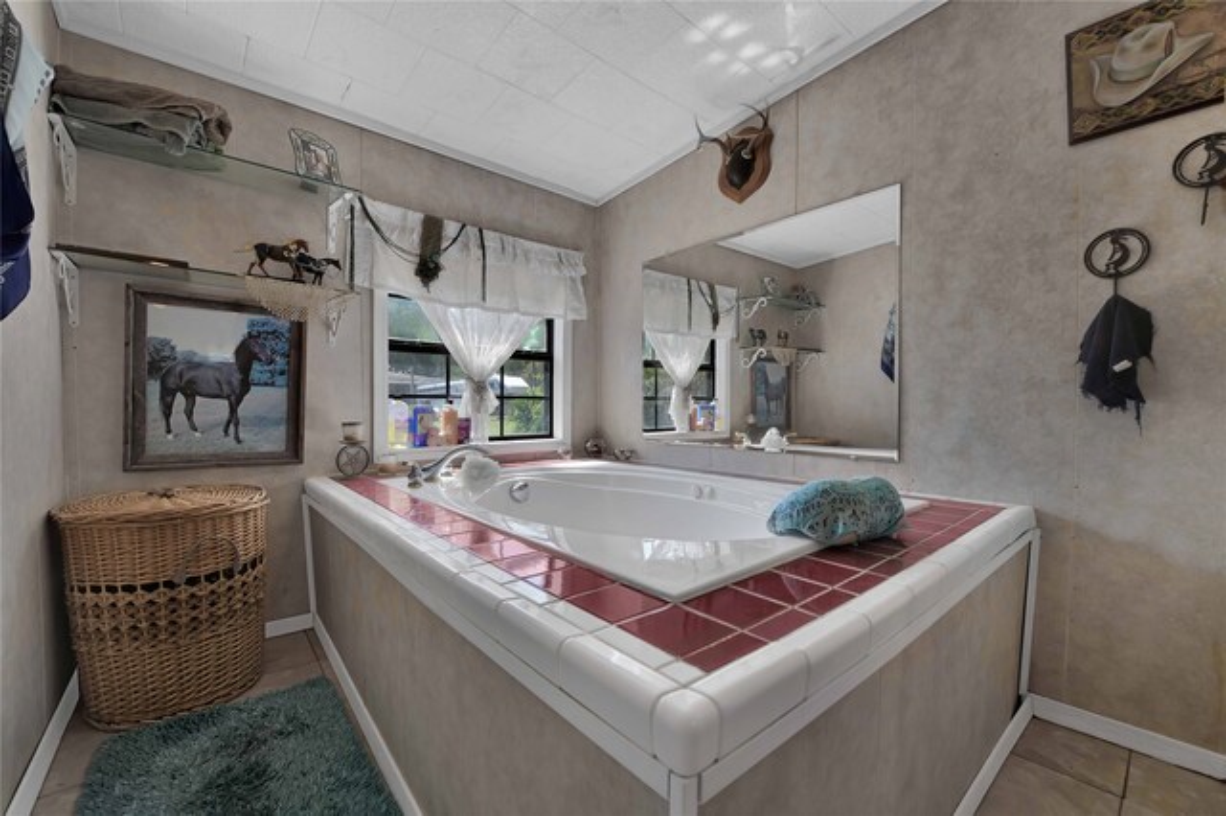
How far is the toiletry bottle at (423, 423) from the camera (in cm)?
256.4
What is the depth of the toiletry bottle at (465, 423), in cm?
268.6
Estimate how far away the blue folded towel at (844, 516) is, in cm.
115.8
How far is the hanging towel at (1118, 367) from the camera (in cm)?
133.5
